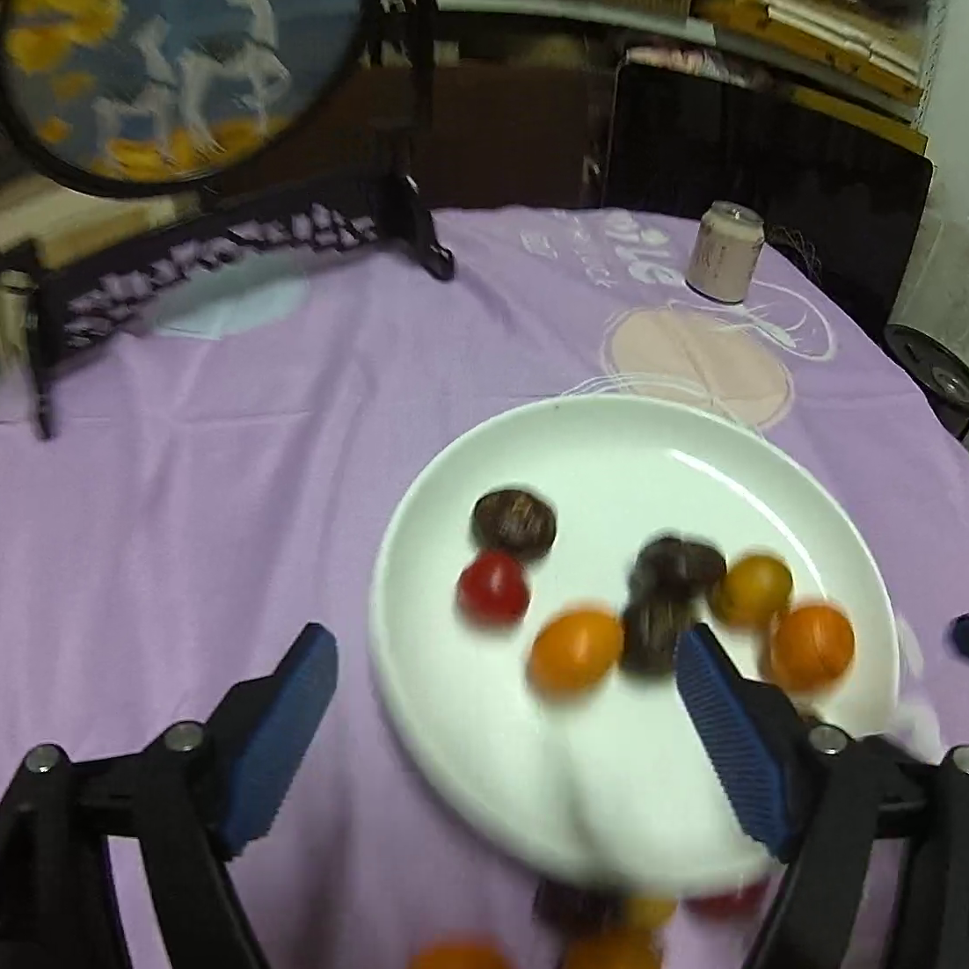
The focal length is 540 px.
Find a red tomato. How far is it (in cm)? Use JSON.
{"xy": [491, 588], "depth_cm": 22.1}
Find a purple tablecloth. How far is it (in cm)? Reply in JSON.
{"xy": [151, 500], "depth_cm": 26.5}
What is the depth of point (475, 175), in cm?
99.1
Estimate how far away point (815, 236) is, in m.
1.110
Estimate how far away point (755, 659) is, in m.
0.232
